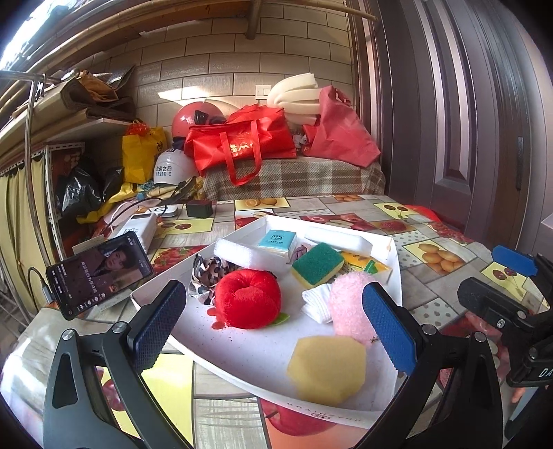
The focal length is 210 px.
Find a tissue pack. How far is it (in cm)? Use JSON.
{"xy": [278, 242], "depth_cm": 33.2}
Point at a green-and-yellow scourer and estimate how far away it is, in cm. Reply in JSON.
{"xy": [316, 264], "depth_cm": 25.7}
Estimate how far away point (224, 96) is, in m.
0.938
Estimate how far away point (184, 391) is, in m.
0.127
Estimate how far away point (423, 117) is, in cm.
71.2
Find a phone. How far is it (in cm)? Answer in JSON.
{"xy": [99, 272], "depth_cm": 20.8}
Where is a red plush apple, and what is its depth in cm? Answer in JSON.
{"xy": [247, 298], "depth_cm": 18.5}
